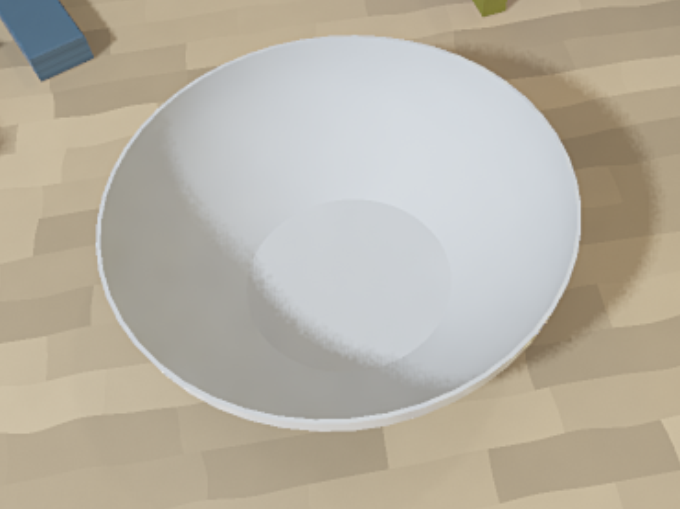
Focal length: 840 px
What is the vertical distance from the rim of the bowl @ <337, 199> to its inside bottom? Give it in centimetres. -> 5.6
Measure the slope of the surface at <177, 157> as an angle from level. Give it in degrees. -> 60
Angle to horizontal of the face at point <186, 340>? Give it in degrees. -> 47
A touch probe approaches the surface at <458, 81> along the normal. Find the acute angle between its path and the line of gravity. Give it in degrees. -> 72
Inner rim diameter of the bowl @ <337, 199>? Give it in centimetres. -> 17.8
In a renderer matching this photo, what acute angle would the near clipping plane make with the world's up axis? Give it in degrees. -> 55
